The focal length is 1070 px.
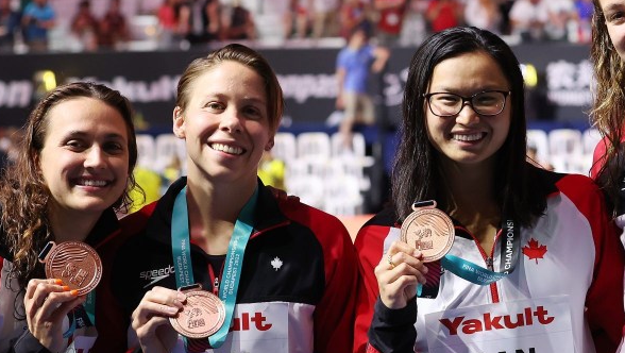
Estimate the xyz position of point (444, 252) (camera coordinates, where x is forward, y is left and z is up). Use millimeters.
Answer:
(2282, -285, -163)

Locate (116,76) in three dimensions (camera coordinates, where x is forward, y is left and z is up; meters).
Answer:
(13.87, 2.51, 1.28)

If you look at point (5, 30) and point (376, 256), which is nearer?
point (376, 256)

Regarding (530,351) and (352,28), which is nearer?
(530,351)

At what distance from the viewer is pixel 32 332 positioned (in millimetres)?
2392

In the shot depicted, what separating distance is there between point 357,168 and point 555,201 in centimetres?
1050

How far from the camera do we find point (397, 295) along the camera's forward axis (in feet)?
7.44

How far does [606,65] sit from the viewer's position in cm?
274

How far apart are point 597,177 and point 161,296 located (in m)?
1.11

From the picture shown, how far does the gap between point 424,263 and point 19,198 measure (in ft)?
3.30

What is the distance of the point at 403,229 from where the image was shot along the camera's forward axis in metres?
2.34

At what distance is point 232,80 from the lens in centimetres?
260

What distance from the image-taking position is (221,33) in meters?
14.4

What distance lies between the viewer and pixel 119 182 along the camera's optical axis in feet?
8.74

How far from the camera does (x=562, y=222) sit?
248 cm

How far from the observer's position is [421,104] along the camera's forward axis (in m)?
2.51

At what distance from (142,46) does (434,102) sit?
12.2 m

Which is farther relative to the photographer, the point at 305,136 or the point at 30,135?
the point at 305,136

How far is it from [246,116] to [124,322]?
23.4 inches

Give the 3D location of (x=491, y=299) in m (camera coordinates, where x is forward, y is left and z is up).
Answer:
(2.42, -0.41, -0.28)

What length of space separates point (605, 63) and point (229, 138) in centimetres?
99
